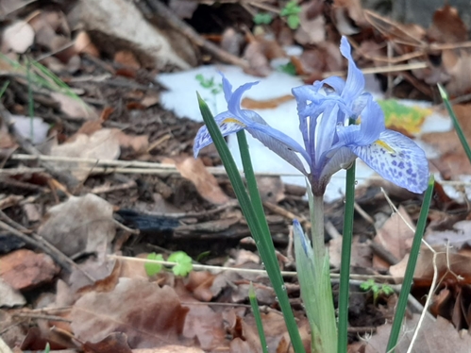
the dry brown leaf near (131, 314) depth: 29.5 centimetres
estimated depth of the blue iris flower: 23.7 centimetres
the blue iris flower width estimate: 5.5 centimetres
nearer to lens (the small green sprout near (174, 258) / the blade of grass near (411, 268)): the blade of grass
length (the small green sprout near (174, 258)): 1.8 centimetres
